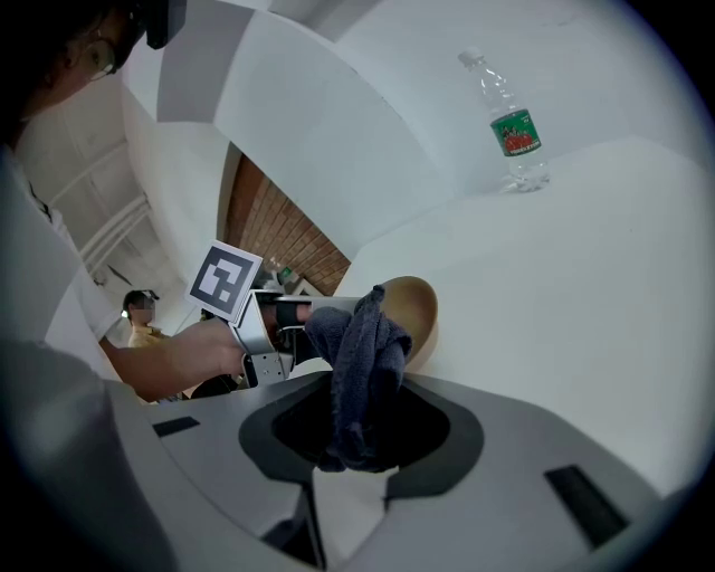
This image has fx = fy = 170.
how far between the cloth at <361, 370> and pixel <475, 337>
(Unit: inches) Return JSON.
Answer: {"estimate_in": 4.9}
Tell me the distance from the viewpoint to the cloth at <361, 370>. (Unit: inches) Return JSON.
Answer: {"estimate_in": 3.2}
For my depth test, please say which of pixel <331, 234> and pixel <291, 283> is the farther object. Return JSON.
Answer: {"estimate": "pixel <291, 283>"}
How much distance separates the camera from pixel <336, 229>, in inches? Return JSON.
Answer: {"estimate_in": 21.9}
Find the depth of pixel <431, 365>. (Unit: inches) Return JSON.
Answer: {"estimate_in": 6.0}
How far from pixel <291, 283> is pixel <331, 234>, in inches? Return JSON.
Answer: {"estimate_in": 32.7}
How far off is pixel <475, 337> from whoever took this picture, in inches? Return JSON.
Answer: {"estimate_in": 5.5}
